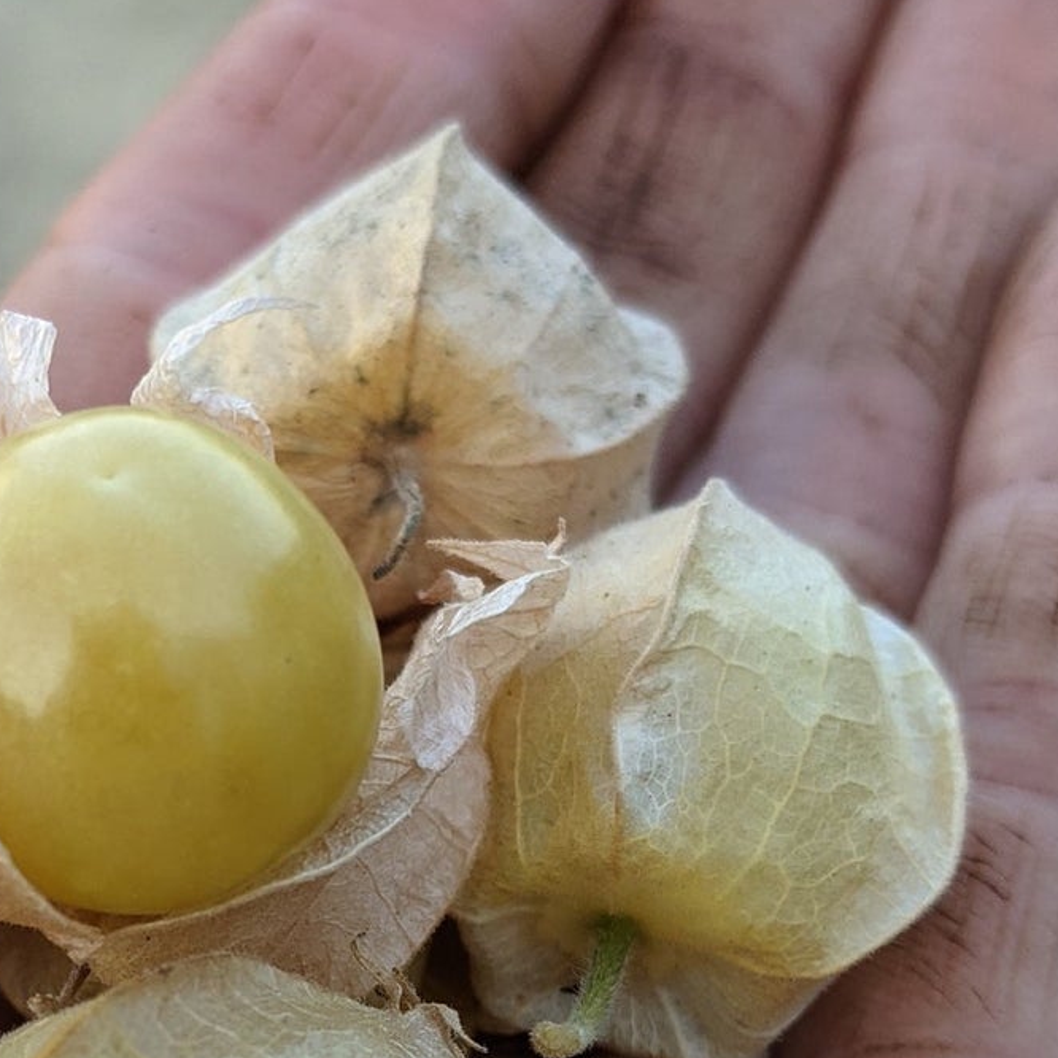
Prompt: Give me the depth of the ground cherry fruit at <139, 656>. Roughly is fine. Use a full sentence.
Response: Seen from the camera, the ground cherry fruit at <139, 656> lies at a depth of 14 centimeters.

